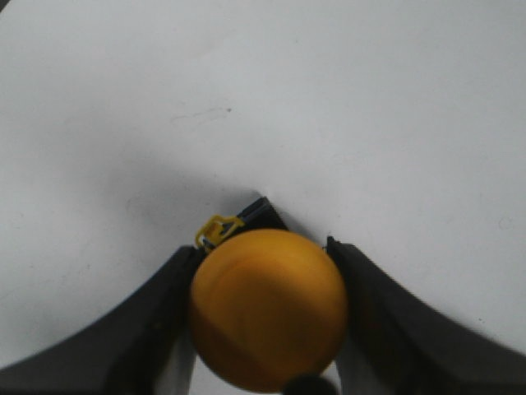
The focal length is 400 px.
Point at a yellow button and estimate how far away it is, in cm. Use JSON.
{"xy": [268, 308], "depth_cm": 9.5}
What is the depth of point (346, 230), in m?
0.18
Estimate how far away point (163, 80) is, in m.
0.16
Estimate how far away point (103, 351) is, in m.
0.07
